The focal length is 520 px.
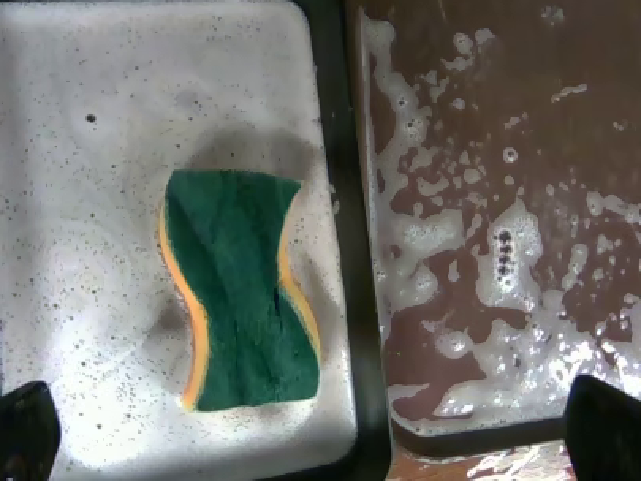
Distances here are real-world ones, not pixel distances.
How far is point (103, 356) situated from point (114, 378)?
0.013 meters

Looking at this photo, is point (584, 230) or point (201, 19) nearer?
point (201, 19)

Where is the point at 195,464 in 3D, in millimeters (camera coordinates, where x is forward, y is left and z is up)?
(270, 65, -117)

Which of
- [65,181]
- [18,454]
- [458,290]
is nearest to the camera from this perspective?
[18,454]

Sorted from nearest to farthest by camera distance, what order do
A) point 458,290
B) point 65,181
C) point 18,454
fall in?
point 18,454
point 65,181
point 458,290

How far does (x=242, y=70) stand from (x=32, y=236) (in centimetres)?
13.8

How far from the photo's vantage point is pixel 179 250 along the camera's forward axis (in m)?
0.242

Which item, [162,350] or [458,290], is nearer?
[162,350]

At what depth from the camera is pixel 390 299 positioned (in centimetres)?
29.8

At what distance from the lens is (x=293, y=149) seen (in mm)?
284

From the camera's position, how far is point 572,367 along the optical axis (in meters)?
0.325

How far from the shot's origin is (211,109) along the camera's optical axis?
0.901 feet

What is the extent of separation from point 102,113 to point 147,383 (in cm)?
14.1

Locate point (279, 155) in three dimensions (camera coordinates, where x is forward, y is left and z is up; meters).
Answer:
(0.283, 0.023, 0.047)

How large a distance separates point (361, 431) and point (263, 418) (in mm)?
55

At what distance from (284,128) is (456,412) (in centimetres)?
19.3

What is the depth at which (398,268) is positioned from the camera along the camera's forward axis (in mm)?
299

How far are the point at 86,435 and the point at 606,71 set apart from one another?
380mm

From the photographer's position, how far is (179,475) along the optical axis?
0.879 feet

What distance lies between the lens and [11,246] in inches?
9.90

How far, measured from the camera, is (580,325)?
0.327 metres

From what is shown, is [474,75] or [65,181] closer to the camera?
[65,181]

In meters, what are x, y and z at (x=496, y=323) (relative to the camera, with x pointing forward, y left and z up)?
(0.313, -0.106, -0.050)
